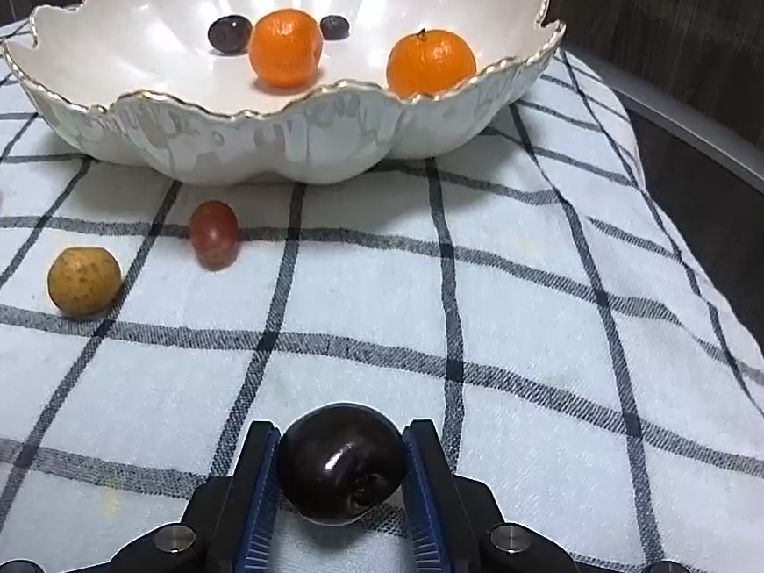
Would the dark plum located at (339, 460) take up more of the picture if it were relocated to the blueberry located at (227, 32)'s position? no
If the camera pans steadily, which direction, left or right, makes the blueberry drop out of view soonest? right
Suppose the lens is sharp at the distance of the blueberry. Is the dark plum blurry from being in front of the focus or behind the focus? in front of the focus
